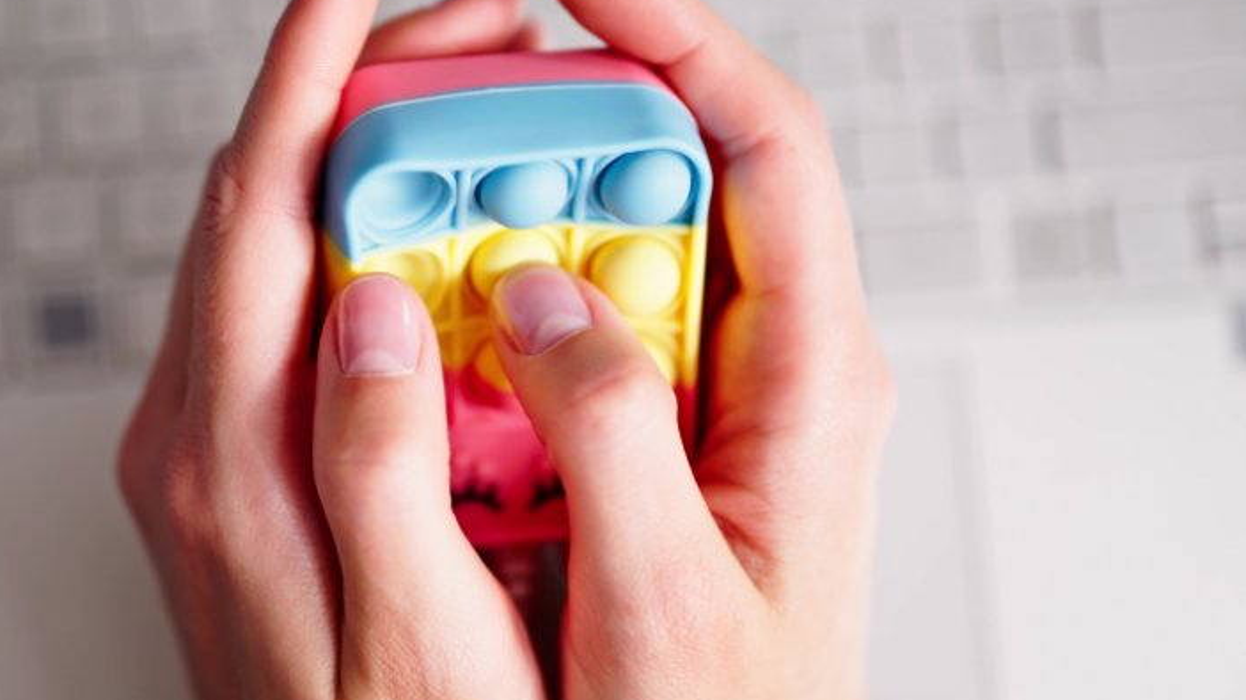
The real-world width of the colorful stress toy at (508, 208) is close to 6.7 cm.
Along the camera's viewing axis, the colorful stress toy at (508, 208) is 21.2 cm out.
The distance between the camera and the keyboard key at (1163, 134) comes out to 31.0 cm.
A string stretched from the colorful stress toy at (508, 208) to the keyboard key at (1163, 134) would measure 16.7 cm.
